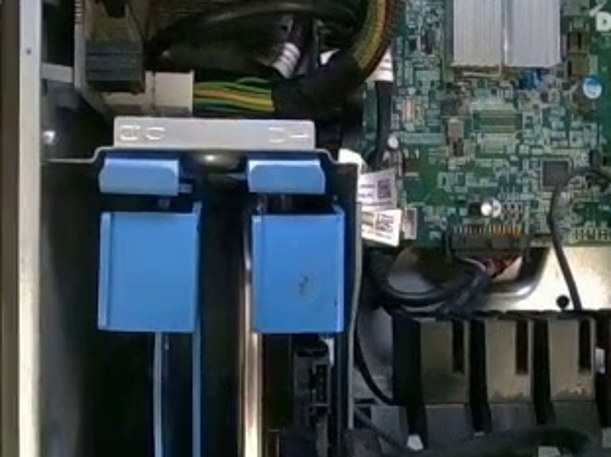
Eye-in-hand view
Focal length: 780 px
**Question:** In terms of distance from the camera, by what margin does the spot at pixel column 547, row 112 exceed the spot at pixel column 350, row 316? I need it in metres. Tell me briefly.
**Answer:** It's 0.144 meters deeper.

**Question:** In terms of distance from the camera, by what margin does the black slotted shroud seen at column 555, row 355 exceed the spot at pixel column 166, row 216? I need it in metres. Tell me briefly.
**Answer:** It's 0.076 meters deeper.

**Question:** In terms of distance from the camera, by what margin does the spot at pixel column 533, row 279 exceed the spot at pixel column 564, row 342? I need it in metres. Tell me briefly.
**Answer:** It's 0.091 meters deeper.

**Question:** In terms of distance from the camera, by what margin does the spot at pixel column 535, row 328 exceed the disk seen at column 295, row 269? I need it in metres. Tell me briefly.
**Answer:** It's 0.075 meters deeper.

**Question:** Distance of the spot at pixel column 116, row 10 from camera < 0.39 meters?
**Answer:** Yes

